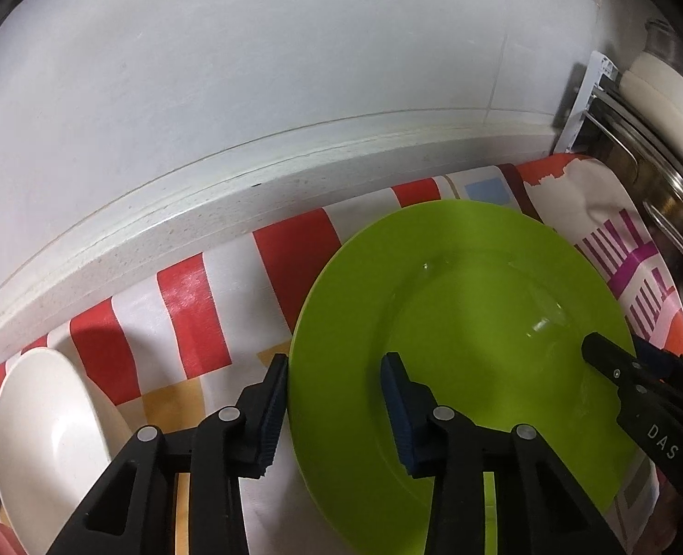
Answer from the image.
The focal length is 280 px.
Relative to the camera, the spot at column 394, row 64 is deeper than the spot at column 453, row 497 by 3.1 inches.
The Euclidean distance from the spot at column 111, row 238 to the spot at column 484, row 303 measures 8.1 inches.
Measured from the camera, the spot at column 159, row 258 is 5.0 inches away.
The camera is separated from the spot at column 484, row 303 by 5.6 inches.
